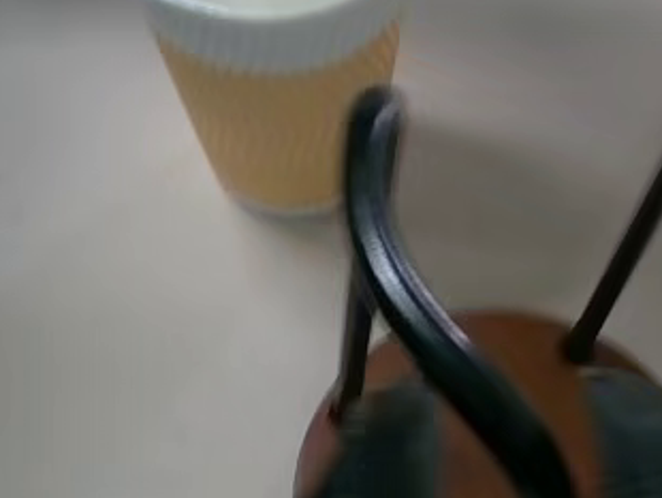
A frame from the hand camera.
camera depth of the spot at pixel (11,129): 0.287 m
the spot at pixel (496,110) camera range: 0.279 m
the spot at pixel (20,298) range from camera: 0.252 m
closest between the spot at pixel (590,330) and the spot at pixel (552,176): the spot at pixel (590,330)
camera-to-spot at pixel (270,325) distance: 0.242 m
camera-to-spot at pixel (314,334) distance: 0.239 m
